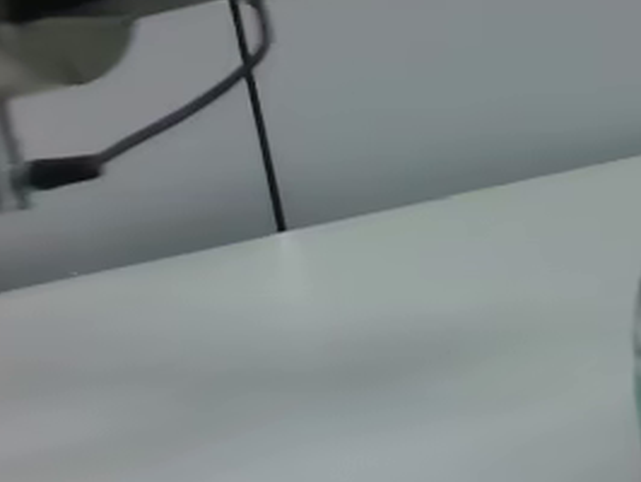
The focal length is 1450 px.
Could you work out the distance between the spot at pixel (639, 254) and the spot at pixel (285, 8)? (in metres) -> Estimated: 0.218 meters.
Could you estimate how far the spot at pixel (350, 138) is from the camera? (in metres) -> 0.764 meters.
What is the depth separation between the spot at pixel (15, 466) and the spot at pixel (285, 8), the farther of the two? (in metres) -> The spot at pixel (285, 8) is farther by 0.166 meters.
